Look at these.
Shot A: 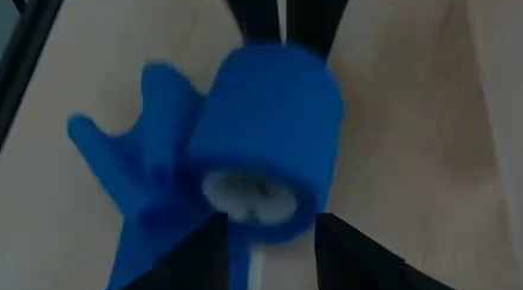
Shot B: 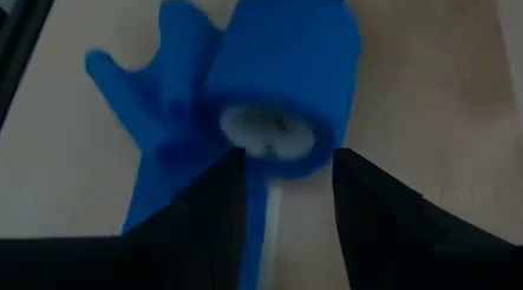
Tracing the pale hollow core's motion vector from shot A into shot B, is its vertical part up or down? Up.
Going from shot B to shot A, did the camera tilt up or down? Up.
